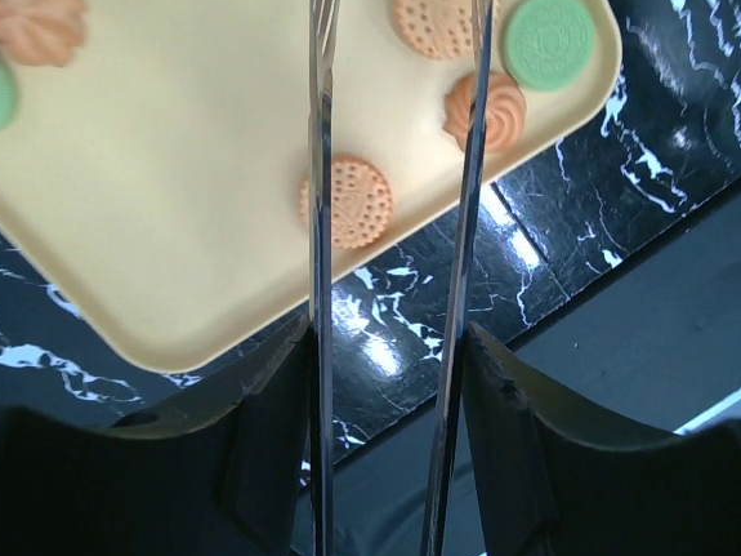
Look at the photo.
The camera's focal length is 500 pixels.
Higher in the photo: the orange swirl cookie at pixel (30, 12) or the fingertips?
The orange swirl cookie at pixel (30, 12) is higher in the photo.

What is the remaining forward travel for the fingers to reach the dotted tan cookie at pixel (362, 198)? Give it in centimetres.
Looking down the gripper's axis, the fingertips are behind the dotted tan cookie at pixel (362, 198) by 11.0 cm.

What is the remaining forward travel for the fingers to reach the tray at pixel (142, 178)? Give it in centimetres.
Looking down the gripper's axis, the fingertips are behind the tray at pixel (142, 178) by 11.7 cm.

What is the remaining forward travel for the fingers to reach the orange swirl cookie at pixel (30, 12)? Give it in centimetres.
Looking down the gripper's axis, the fingertips are behind the orange swirl cookie at pixel (30, 12) by 14.4 cm.

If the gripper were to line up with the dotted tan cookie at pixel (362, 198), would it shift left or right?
To bring the tool in line with the dotted tan cookie at pixel (362, 198), nudge it left.

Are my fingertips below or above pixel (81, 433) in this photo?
In the photo, the fingertips are above pixel (81, 433).

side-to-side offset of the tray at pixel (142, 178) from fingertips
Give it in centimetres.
Measured left/right from the fingertips, the tray at pixel (142, 178) sits 12.8 cm to the left.

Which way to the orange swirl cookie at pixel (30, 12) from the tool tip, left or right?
Relative to the end effector, the orange swirl cookie at pixel (30, 12) falls on the left.

